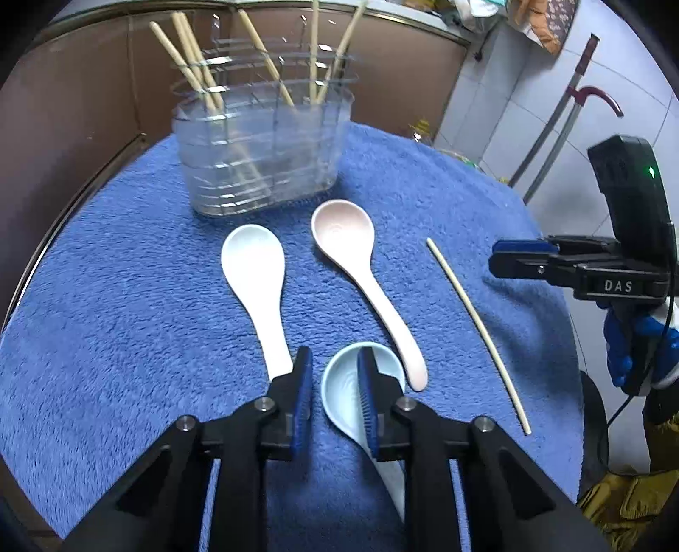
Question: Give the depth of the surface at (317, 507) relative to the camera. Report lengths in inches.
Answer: 4.0 inches

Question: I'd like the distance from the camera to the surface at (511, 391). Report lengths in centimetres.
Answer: 15.4 centimetres

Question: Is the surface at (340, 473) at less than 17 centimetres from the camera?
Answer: yes

